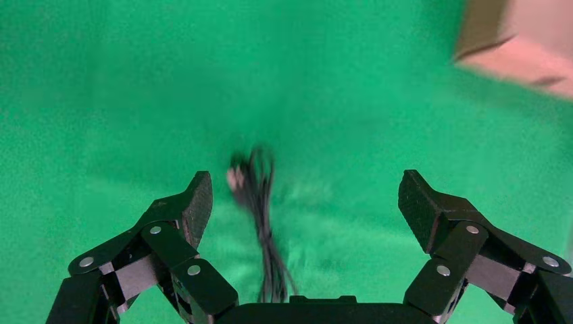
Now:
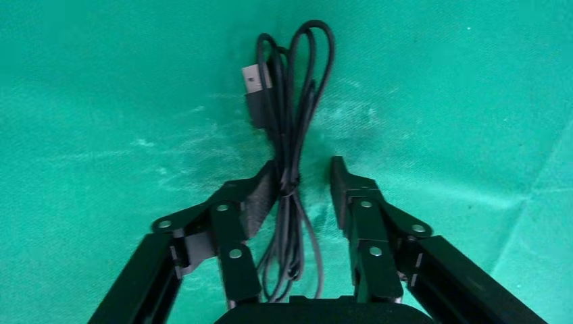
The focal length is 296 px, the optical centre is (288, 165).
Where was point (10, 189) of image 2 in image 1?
hidden
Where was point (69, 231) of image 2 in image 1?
hidden
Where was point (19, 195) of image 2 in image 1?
hidden
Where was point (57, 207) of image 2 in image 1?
hidden
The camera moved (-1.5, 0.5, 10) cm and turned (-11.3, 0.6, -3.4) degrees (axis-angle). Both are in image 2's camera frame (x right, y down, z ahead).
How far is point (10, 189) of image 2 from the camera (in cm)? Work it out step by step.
In image 1: hidden, so can't triangulate
Depth ≈ 13.5 cm
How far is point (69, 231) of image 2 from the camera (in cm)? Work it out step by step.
In image 1: hidden, so can't triangulate
Depth ≈ 14.6 cm
